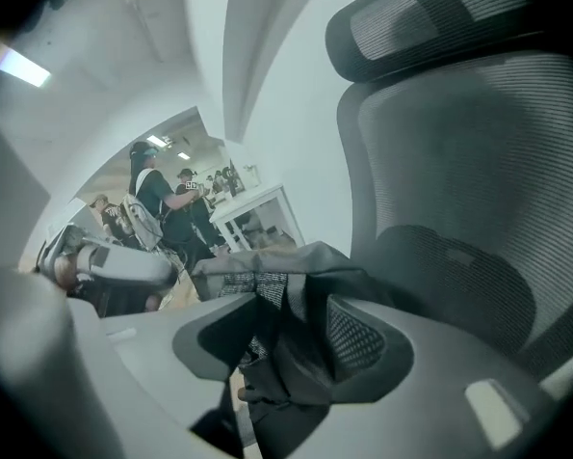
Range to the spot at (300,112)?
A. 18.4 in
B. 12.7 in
A
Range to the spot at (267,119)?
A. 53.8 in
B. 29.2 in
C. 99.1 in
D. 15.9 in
B
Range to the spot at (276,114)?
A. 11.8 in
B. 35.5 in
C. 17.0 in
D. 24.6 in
D
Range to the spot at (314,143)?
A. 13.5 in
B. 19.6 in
B
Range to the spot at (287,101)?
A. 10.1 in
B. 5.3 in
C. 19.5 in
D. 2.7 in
C
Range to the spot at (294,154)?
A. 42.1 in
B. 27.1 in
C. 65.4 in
B
